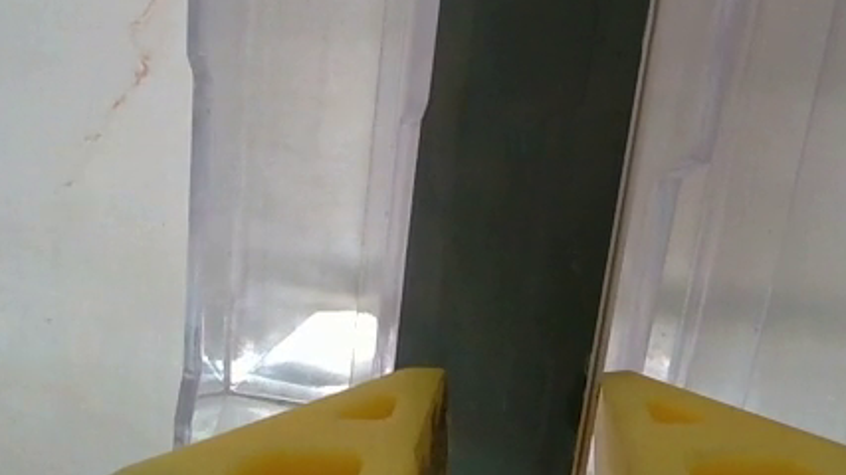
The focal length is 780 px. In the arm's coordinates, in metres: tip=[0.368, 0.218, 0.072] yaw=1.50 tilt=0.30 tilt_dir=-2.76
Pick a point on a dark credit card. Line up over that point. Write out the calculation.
Dark credit card: at (526, 167)
Spot straight below the gripper: (536, 346)
Gap right in the picture ≈ -0.003 m
Gap up in the picture ≈ 0.024 m
Picture right, in the arm's axes = (cos(yaw), sin(yaw)) = (cos(1.50), sin(1.50)) = (0.071, 0.997)
Picture up, in the arm's axes = (-sin(yaw), cos(yaw)) = (-0.997, 0.071)
Move = gap right · picture right + gap up · picture up = -0.003 · (0.071, 0.997) + 0.024 · (-0.997, 0.071) = (-0.024, -0.001) m
Goal = tip + move = (0.368, 0.218) + (-0.024, -0.001) = (0.344, 0.217) m
Distance to move = √((-0.024)² + (-0.001)²) = 0.024 m
Lined up already (within 0.02 m)? 0.024 ≥ 0.02, so no
